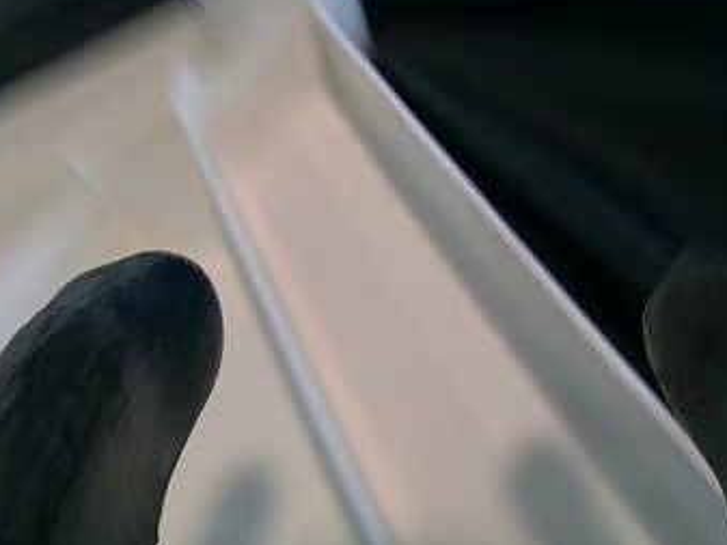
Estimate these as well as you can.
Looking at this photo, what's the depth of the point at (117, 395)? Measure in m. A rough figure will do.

0.07 m.

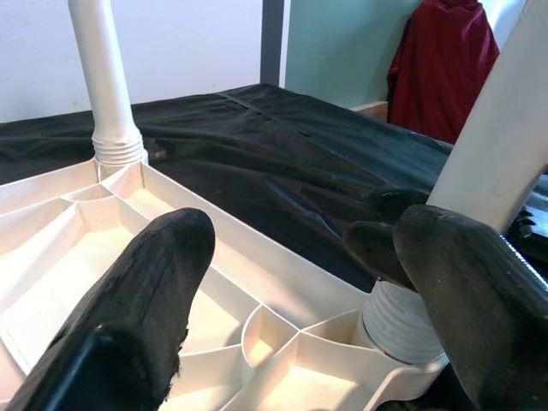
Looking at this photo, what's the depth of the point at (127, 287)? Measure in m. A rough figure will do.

0.06 m.

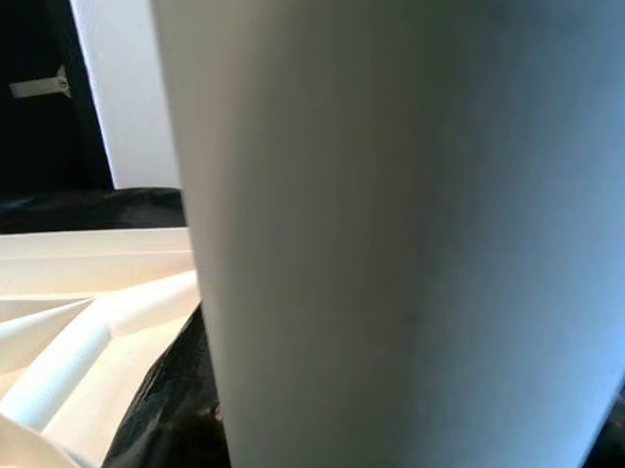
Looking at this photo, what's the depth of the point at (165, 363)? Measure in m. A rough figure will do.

0.07 m.

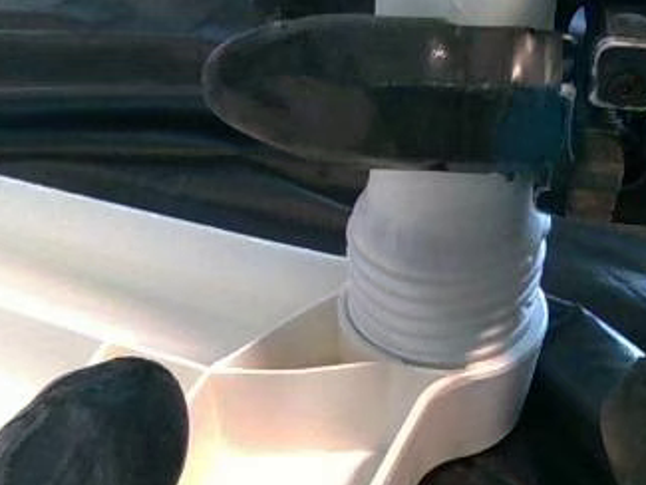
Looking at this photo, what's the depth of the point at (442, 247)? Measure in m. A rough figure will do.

0.20 m.

